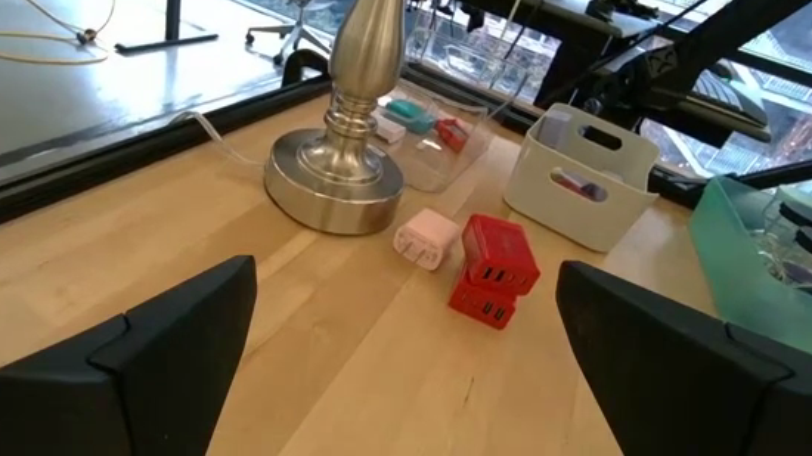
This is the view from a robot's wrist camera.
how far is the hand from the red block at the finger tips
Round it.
25 centimetres
